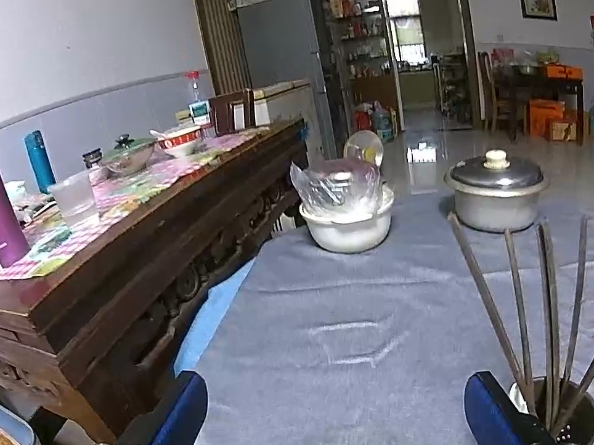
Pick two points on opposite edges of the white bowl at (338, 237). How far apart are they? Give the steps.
Physical span ≈ 15.0 cm
Opposite edges: (310, 232), (390, 215)
Apparent span = √((390 - 310)² + (232 - 215)²) = 82 px
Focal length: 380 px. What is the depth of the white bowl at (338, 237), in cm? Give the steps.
Distance = focal length · physical span / apparent span = 380 · 15.0 / 82 = 69.5 cm
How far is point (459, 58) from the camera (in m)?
4.11
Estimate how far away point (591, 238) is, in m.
0.61
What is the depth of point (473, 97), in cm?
414.3
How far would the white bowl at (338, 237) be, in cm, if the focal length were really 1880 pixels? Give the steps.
Distance = focal length · physical span / apparent span = 1880 · 15.0 / 82 = 343.9 cm
